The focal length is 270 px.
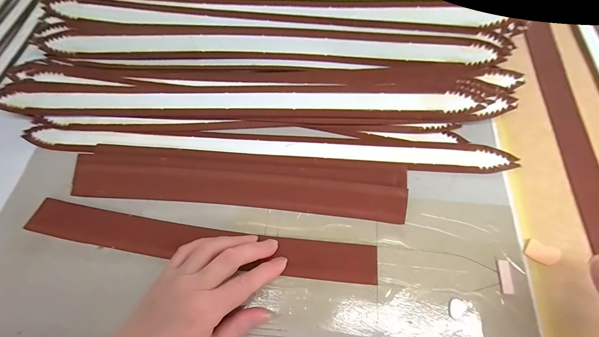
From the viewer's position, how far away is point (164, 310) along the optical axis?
215 millimetres

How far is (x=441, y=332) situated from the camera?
24.1 cm

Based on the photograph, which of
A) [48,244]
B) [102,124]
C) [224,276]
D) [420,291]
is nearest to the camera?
[224,276]

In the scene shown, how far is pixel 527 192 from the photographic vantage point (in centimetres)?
29.1

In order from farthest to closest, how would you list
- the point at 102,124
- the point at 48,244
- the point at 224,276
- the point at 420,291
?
the point at 102,124, the point at 48,244, the point at 420,291, the point at 224,276

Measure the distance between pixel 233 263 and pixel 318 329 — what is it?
0.10 m

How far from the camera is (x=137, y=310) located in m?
0.23

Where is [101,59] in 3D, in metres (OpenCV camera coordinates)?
(-0.271, -0.149, 0.376)

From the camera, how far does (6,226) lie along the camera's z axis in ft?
0.94

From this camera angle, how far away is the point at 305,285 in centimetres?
26.1

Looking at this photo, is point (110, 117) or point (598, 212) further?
point (110, 117)

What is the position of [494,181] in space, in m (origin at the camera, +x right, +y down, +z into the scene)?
(0.211, 0.015, 0.297)

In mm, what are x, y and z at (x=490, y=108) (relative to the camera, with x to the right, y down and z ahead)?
(215, -67, 311)

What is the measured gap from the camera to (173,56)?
36.3 centimetres

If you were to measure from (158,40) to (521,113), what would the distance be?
0.47 m

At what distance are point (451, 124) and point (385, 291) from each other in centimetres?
20.4

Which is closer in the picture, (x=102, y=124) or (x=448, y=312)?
(x=448, y=312)

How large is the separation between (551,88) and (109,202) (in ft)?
1.77

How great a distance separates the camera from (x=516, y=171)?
30.0 cm

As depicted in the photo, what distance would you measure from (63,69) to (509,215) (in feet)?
1.82

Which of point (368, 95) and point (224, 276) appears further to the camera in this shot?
point (368, 95)

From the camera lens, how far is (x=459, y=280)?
25.8cm

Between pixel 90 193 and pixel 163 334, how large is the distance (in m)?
0.19
